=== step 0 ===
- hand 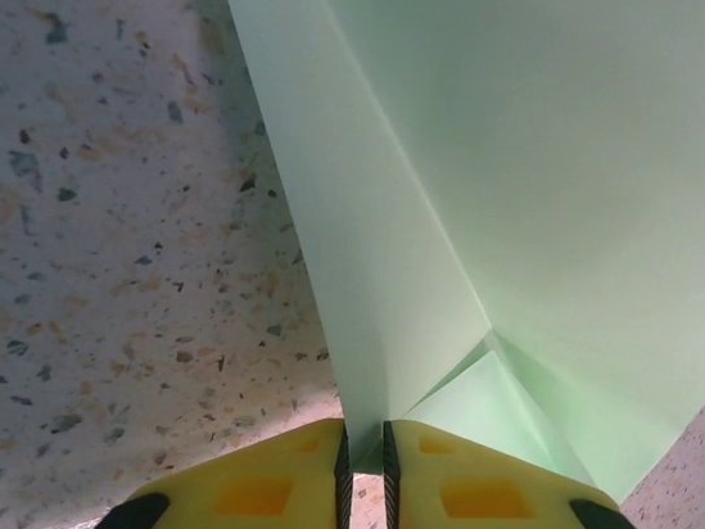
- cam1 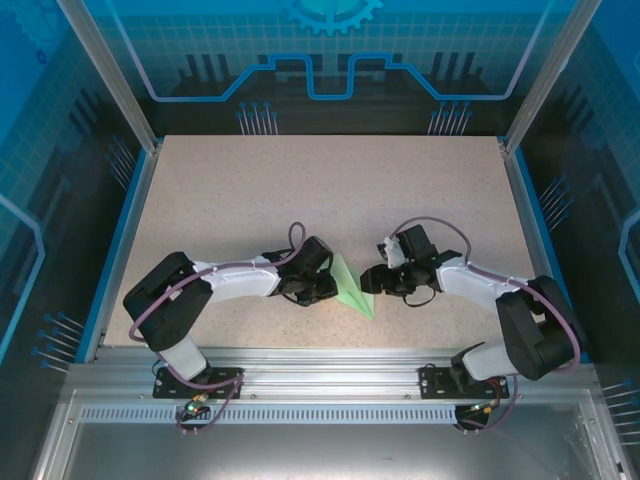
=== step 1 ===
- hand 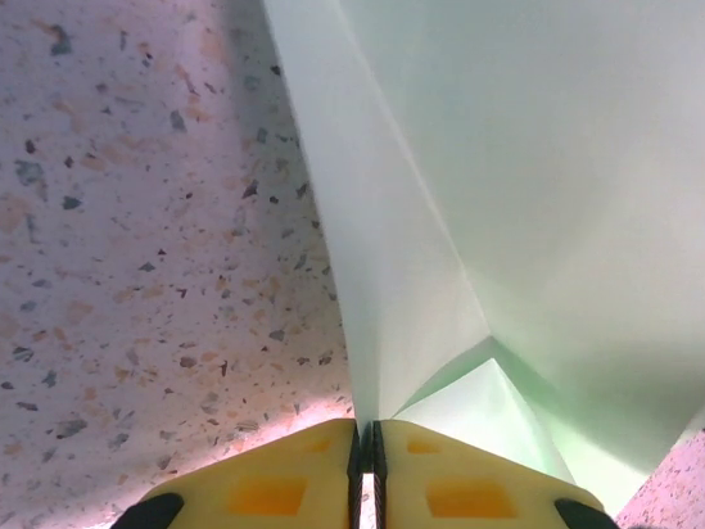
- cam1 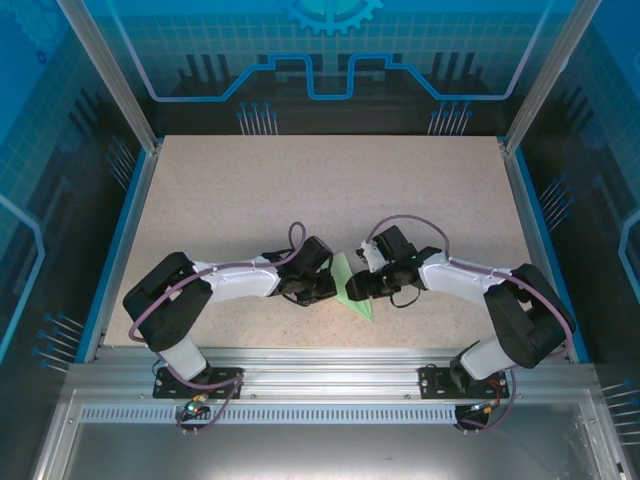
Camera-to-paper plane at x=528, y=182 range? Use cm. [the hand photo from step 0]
That's 10.9 cm.
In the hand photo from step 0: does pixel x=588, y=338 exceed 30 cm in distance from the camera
nope
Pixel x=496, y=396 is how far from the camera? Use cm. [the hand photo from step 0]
Looks like 12.7 cm.
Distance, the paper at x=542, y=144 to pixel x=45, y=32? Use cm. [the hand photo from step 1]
~9.3 cm
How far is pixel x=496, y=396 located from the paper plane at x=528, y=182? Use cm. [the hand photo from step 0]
Straight line: 5.5 cm.
